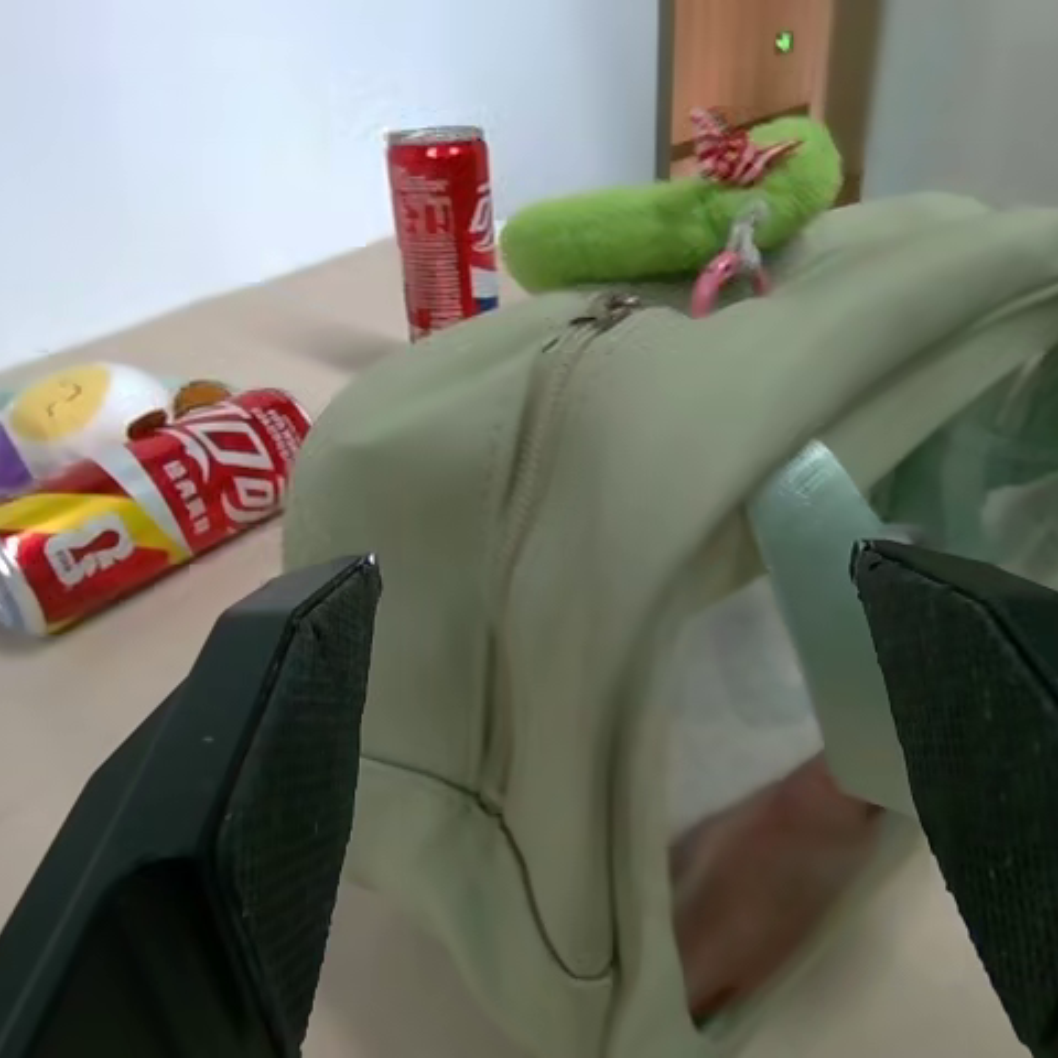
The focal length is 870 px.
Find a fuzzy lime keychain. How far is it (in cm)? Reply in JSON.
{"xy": [657, 230], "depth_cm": 17.9}
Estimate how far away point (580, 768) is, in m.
0.136
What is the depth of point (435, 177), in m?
0.460
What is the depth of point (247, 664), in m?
0.073
